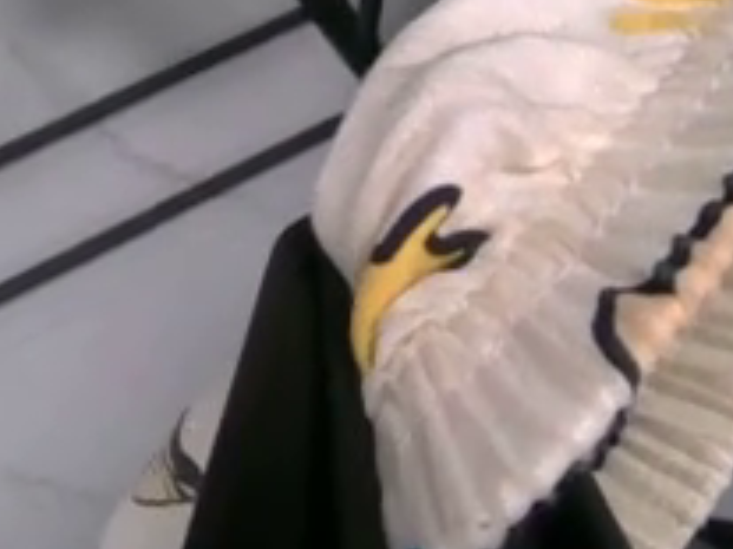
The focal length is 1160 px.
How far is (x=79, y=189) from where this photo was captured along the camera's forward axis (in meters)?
1.155

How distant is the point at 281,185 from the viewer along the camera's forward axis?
3.875 feet

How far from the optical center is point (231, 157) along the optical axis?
119.1cm

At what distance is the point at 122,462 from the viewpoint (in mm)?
1030

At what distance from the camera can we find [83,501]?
3.322 feet

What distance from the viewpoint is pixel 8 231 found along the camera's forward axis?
3.681 ft

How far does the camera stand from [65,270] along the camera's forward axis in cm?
110.8

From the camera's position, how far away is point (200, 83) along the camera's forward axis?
122.8cm

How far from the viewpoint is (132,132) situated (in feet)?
3.908
